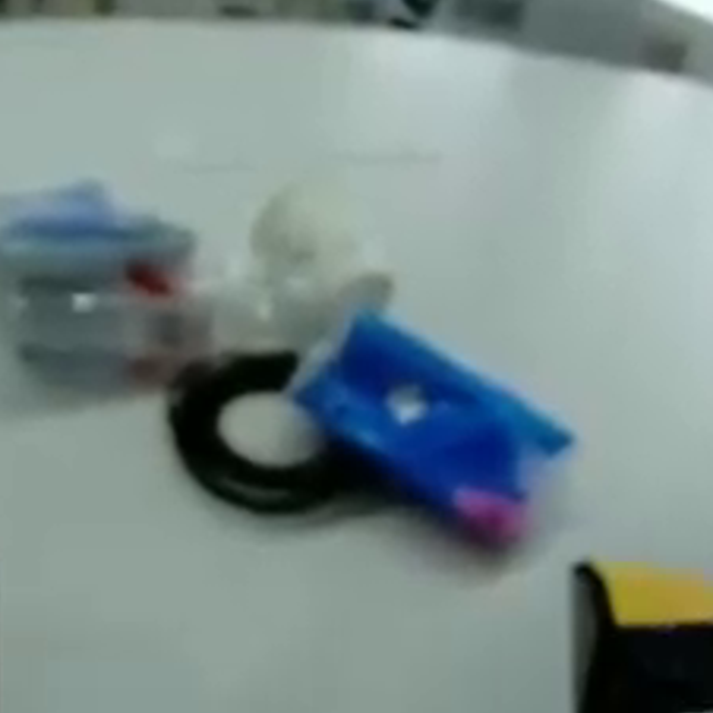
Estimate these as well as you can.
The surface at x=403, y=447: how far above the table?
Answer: around 30 mm
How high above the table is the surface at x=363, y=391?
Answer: around 32 mm
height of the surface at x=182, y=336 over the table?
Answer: around 23 mm
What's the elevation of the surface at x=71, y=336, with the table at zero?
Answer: around 21 mm
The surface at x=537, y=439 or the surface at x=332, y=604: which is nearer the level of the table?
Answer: the surface at x=332, y=604
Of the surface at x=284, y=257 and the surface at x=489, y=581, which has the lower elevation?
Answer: the surface at x=489, y=581
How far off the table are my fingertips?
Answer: around 142 mm
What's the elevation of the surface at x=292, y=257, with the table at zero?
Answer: around 36 mm
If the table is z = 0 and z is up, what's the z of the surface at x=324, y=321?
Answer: around 16 mm
